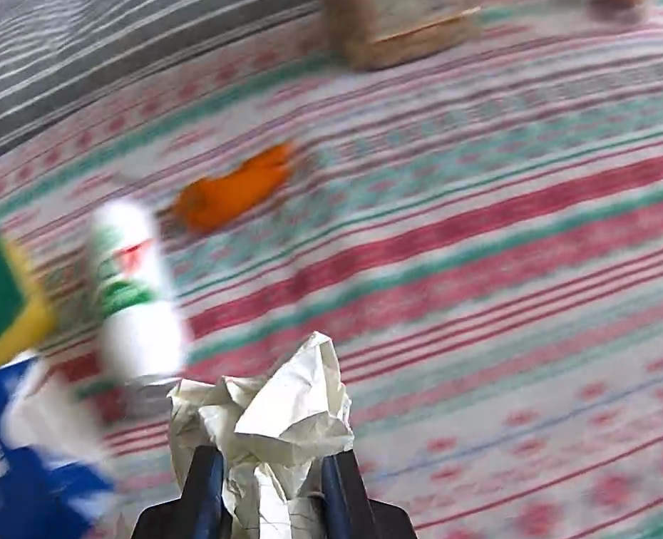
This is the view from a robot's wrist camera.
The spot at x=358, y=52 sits 27.2 cm from the camera.
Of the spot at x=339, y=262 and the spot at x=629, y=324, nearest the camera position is the spot at x=629, y=324.
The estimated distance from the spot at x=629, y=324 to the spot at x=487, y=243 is 7.1 cm.
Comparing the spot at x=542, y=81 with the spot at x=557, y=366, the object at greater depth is the spot at x=542, y=81.
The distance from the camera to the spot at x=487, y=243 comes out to 20.6 cm.
